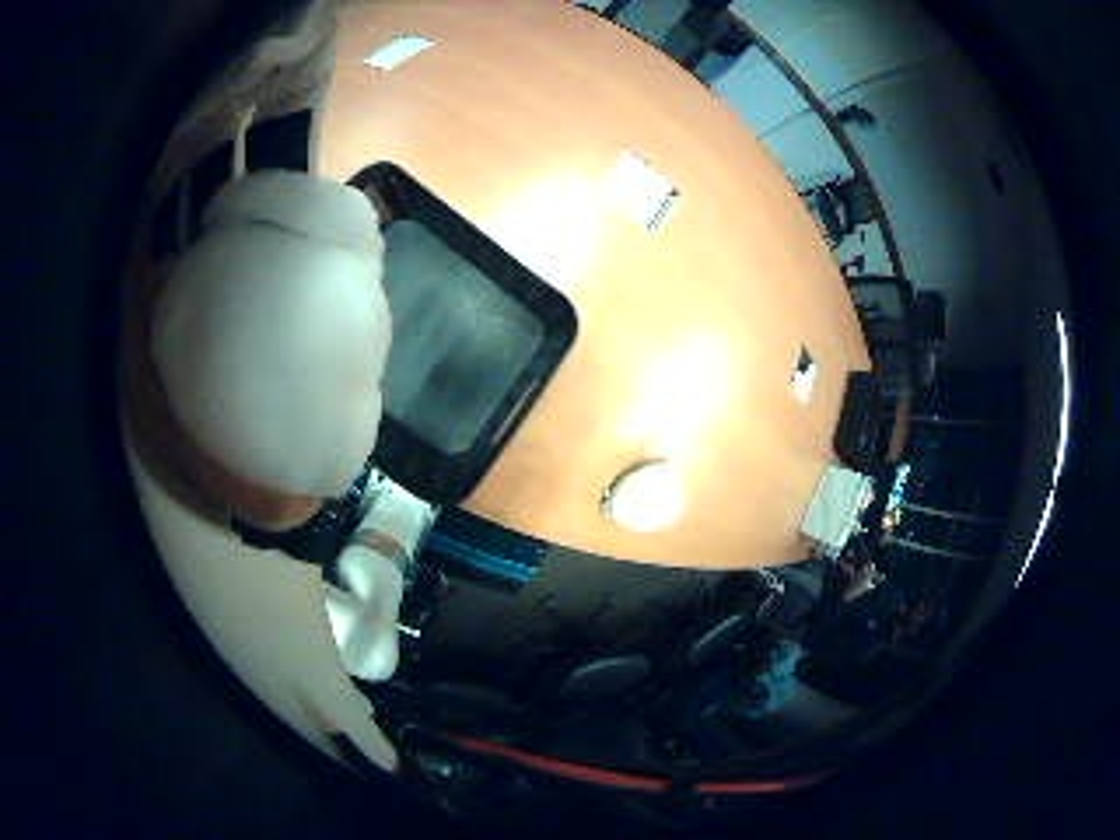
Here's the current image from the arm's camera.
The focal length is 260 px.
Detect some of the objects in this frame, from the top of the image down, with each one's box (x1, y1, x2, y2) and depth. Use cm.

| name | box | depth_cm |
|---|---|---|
| white paper card | [609, 150, 679, 231] | 50.8 |
| white paper card | [791, 360, 819, 402] | 74.1 |
| white round object | [602, 462, 686, 532] | 40.1 |

